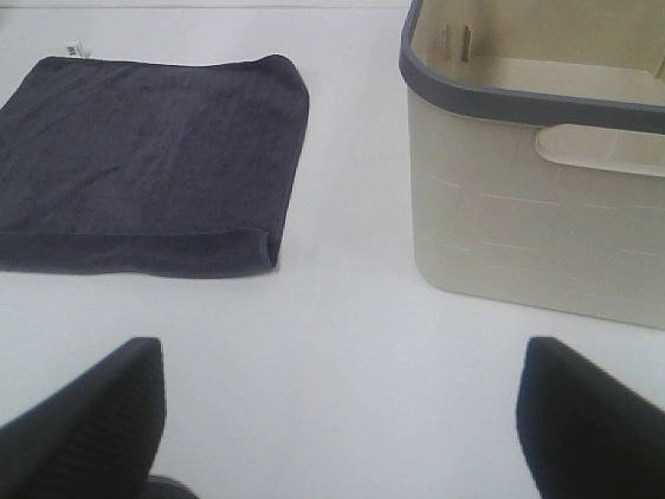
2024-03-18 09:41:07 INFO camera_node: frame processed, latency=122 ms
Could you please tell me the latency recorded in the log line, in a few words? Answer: 122 ms
what is distance of the cream bin at 554,224 to the camera
Measure in millimeters. Roughly is fine. Answer: 356 mm
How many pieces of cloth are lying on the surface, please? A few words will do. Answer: One piece
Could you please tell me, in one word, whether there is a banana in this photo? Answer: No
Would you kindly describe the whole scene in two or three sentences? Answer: A dark grey cloth lies on a white surface at the left, and a cream bin with a grey rim stands at the right. Dark, blurry gripper fingers show at the bottom corners of the view.
If I'm looking through this camera, how far away is the point at 58,481 (millimeters)? Roughly is fine. Answer: 80 mm
